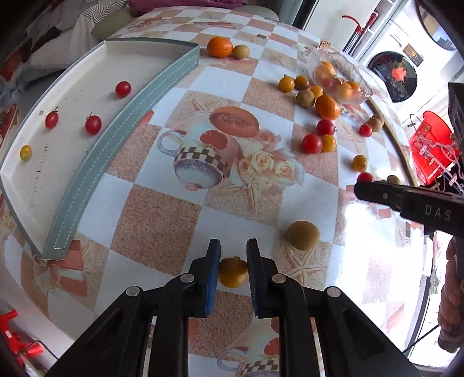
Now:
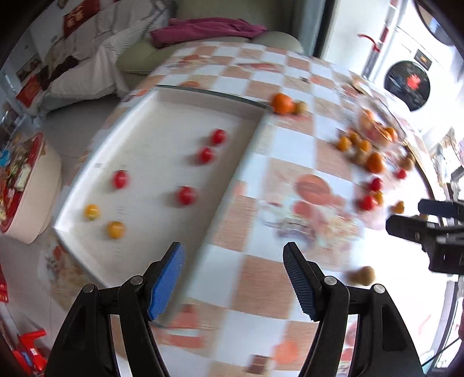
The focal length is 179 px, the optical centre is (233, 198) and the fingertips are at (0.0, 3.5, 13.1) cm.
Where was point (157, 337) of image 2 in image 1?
[52, 278]
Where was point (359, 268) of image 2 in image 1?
[294, 223]
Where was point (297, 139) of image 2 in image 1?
[229, 76]
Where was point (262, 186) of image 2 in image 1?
[173, 115]
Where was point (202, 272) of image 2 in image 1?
[91, 203]
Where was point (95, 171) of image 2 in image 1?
[38, 119]
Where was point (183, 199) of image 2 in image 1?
[88, 128]
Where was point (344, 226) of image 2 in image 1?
[273, 166]
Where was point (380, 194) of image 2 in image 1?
[330, 140]
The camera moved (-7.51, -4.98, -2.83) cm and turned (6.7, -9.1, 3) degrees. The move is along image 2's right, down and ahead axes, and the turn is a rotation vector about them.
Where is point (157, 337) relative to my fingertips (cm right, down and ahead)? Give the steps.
Same point in image 1: (52, 278)
Lens distortion: too large to triangulate
Depth by eye ~ 13.6 cm
Right of the camera ~ -8.2 cm
Down from the camera ~ 15.1 cm
From the fingertips = (right, down, depth) - fingertips = (-8.2, 15.1, 13.6) - (0.0, 3.5, 13.1) = (-8.2, 11.6, 0.5) cm
Between the fingers? no
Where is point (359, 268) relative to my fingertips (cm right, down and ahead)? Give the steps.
Same point in image 1: (294, 223)
Lens distortion: too large to triangulate
Depth by eye ~ 16.9 cm
Right of the camera ~ 15.6 cm
Down from the camera ~ 8.7 cm
From the fingertips = (right, down, depth) - fingertips = (15.6, 8.7, 16.9) - (0.0, 3.5, 13.1) = (15.6, 5.2, 3.8) cm
Between the fingers? no
